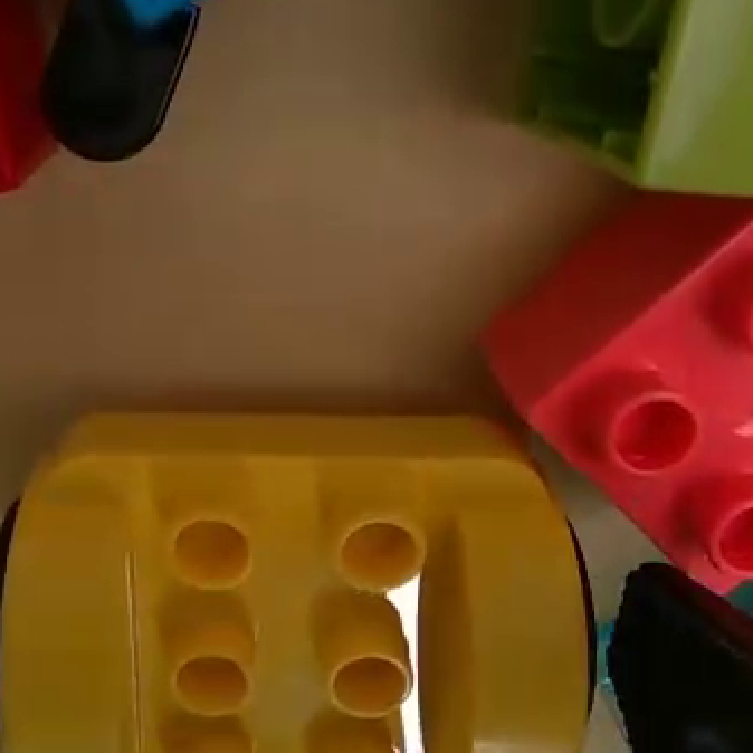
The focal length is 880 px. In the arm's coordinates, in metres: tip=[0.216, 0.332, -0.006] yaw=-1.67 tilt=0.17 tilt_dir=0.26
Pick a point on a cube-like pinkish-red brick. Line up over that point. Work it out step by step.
Cube-like pinkish-red brick: at (751, 392)
Spot straight below the gripper: (262, 617)
Error right in the picture ≈ 0.047 m
Error up in the picture ≈ 0.028 m
Picture right, in the arm's axes = (cos(yaw), sin(yaw)) = (cos(-1.67), sin(-1.67)) = (-0.099, -0.995)
Picture up, in the arm's axes = (-sin(yaw), cos(yaw)) = (0.995, -0.099)
Move = error right × picture right + error up × picture up = 0.047 × (-0.099, -0.995) + 0.028 × (0.995, -0.099) = (0.023, -0.050) m
Goal = tip + move = (0.216, 0.332) + (0.023, -0.050) = (0.239, 0.282) m
Length of the move = √(0.023² + (-0.050)²) = 0.055 m
Lined up before moving (within 0.02 m)? 0.055 ≥ 0.02, so no
